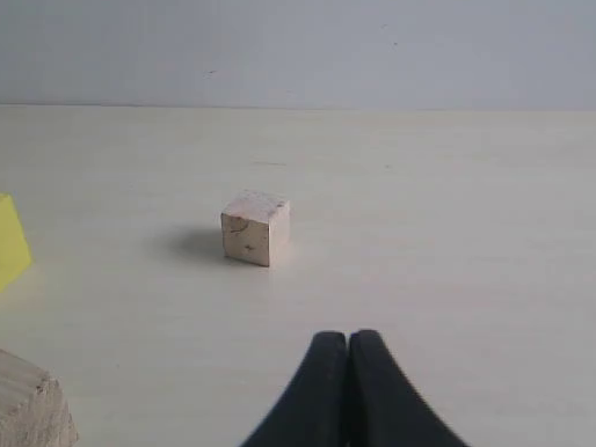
Question: what sideways move puts the gripper in line with the small cube at [255, 220] (centimetres)? No need to be exact.
Answer: Roughly 6 cm to the left for the small cube at [255, 220].

Question: The yellow cube at [0, 254] — left of the gripper or not? (yes/no)
Answer: yes

Question: How much approach distance remains between the fingertips and the yellow cube at [0, 254] (centimetres)? No need to be exact.
Answer: About 27 cm.

